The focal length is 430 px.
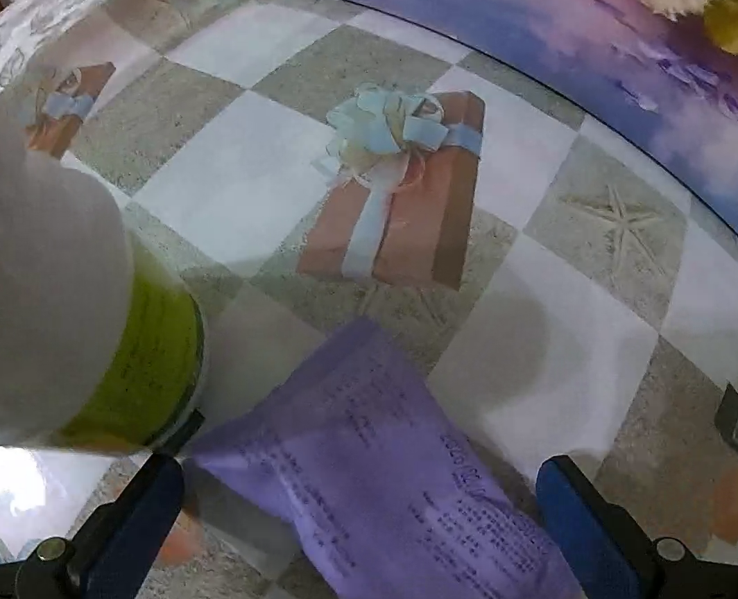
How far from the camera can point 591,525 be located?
0.075 meters

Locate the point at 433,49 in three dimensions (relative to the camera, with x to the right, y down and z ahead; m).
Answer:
(0.031, -0.119, 0.175)

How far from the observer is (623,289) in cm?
13.1

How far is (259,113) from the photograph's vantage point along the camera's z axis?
0.157 metres

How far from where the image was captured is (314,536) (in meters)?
0.083

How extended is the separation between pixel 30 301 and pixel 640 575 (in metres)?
0.112

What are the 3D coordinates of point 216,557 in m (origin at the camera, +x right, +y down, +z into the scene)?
(-0.043, 0.073, 0.099)

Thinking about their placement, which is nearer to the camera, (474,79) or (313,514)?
(313,514)

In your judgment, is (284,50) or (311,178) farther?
(284,50)

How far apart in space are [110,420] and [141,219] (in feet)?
0.304

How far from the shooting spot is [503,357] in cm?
12.2

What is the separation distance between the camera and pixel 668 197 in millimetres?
149

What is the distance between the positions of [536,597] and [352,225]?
0.401ft

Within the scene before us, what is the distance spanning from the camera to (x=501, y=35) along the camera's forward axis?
0.533ft

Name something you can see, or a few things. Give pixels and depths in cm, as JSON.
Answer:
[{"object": "white-capped green bottle", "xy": [12, 292], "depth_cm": 4.1}, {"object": "checkered table", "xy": [255, 175], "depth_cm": 14.5}, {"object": "purple soft pack", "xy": [394, 507], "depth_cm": 9.0}]

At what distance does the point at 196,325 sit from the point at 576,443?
4.48 inches

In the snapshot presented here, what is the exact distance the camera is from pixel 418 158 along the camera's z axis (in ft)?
0.487

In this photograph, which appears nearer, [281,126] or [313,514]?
[313,514]
